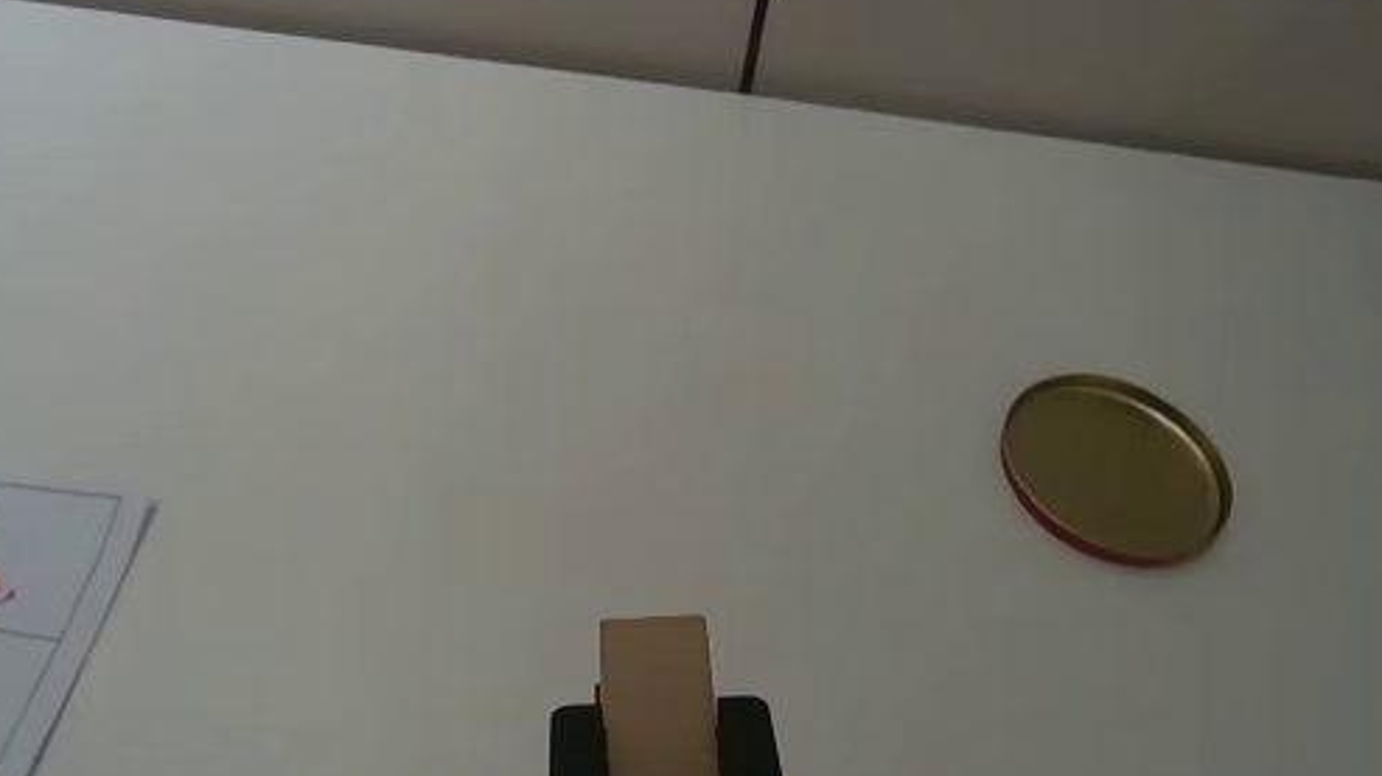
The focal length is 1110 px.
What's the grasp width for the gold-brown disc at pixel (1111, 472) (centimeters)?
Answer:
6.2 centimeters
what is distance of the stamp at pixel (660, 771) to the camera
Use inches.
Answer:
6.2 inches
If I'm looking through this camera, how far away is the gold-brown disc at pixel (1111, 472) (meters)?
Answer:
0.297 meters
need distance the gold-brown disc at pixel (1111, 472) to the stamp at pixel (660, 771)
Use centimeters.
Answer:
19.1 centimeters
